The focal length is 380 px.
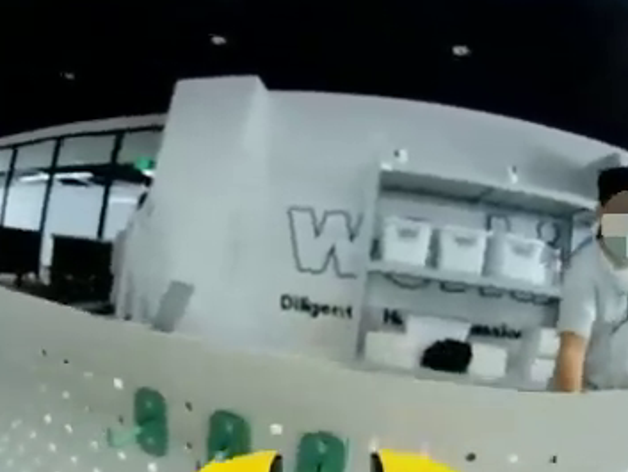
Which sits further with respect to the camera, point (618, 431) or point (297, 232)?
point (297, 232)

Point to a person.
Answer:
(614, 317)

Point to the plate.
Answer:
[16, 424]

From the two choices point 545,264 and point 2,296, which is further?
point 545,264

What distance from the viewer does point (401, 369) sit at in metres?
2.081

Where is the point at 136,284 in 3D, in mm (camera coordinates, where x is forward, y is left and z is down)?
(2469, 1272, 317)

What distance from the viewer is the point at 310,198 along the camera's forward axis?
2.749 m

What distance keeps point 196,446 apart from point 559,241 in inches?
114.07

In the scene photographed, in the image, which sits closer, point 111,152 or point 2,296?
point 2,296

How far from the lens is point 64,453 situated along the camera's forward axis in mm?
201

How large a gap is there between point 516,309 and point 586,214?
86.9cm

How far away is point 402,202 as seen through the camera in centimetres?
254.6

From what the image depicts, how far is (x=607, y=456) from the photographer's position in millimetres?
140

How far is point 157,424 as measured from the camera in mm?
188

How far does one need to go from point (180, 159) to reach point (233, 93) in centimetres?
64.7

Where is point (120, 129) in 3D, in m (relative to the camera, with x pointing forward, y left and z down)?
(3.659, 2.123, -1.222)

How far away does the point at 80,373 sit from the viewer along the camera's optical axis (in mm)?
202

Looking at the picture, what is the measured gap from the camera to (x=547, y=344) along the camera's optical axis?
1.916 meters

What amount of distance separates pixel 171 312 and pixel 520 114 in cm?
289.4
